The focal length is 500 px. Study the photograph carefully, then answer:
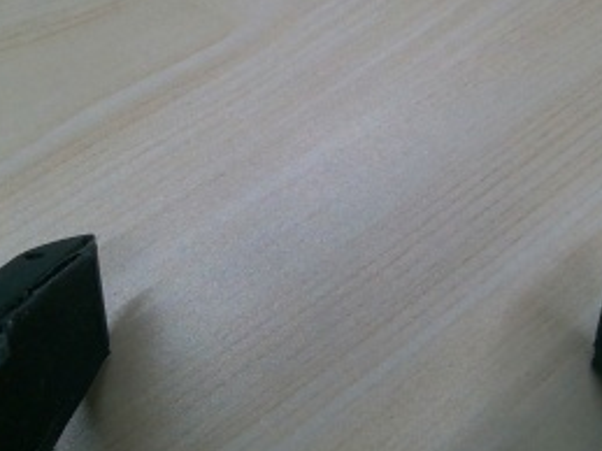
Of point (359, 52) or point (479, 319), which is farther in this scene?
point (359, 52)

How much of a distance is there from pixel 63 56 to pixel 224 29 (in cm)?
4.9

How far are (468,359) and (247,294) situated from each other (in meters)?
0.054

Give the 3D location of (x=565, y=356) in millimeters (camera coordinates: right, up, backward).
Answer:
(62, -31, -116)

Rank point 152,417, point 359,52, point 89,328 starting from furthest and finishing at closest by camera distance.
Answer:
point 359,52, point 152,417, point 89,328

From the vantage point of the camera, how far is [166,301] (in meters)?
0.122

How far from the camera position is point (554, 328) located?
119 millimetres

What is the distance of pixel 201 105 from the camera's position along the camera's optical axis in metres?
0.143

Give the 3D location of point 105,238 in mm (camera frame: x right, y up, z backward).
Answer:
(-50, -3, -128)

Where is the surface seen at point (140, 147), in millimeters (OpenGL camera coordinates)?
(-44, 21, -138)

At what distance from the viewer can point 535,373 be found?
4.53 inches

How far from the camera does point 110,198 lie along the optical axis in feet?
0.434

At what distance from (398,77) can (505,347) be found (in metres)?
0.080

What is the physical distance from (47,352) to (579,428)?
4.31 inches

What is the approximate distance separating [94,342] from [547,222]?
0.110 metres

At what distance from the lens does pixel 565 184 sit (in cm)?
13.3

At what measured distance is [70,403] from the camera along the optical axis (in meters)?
0.082

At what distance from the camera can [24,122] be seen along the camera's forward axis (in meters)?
0.142

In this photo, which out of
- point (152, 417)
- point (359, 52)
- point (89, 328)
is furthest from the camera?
point (359, 52)

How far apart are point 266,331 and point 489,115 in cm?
8.6

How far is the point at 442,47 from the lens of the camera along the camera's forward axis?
0.498 feet

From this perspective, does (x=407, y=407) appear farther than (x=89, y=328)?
Yes

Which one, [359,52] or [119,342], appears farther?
[359,52]
